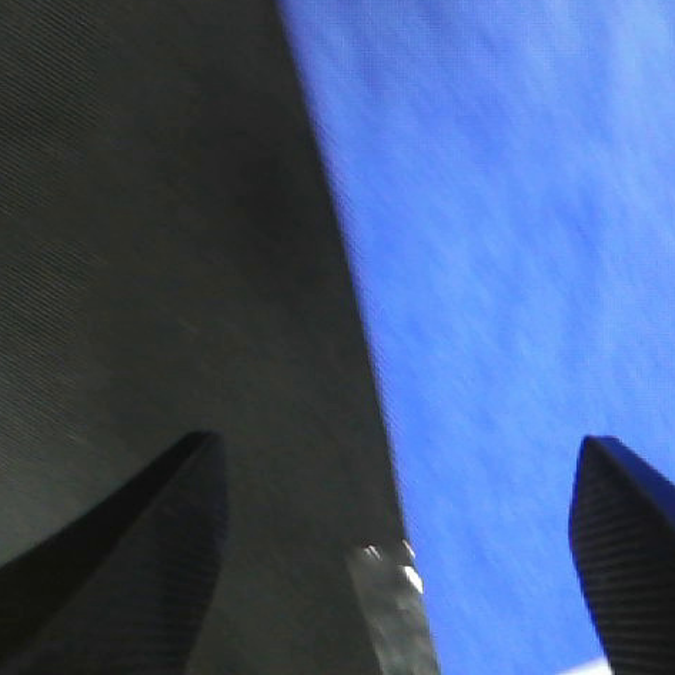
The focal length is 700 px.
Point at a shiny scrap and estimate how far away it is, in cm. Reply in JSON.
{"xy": [386, 605], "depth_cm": 32.1}
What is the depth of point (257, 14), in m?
0.25
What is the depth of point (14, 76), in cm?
24.9
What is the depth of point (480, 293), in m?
0.29
